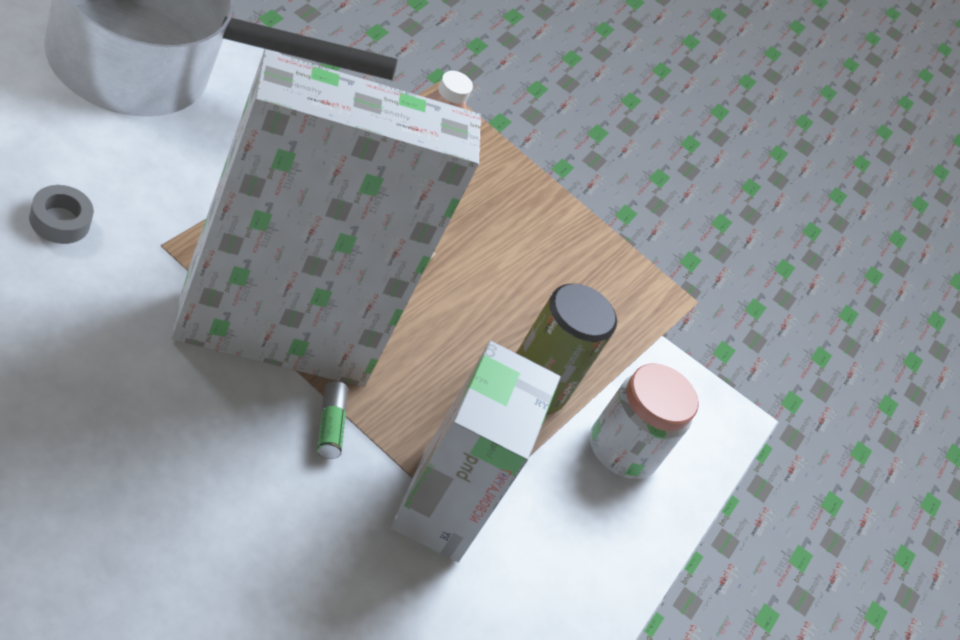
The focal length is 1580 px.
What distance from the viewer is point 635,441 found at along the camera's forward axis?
4.697 feet

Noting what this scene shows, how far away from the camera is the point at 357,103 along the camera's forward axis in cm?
121.2

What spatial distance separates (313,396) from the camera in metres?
1.406

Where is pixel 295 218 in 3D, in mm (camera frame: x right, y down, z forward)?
(-148, -81, 1268)

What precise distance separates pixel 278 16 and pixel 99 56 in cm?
159.3

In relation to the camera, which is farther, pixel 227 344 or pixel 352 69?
pixel 352 69

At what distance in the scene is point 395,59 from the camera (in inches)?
60.54

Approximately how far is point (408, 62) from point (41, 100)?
64.42 inches

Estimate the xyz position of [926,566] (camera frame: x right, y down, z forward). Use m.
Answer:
(0.776, 0.428, 2.746)

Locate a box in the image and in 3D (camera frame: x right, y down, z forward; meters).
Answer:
(476, 452), at (-0.003, 0.104, 1.245)

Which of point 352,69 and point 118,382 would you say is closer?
point 118,382

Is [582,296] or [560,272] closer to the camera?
[582,296]

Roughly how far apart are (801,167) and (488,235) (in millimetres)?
1871

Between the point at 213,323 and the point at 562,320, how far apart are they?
0.305 m

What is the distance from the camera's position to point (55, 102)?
1516mm

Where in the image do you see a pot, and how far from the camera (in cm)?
(168,69), 150.4 cm

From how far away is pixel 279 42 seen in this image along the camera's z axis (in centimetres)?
153.3

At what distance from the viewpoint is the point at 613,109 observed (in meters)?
3.236

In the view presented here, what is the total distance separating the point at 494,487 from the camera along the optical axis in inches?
49.87
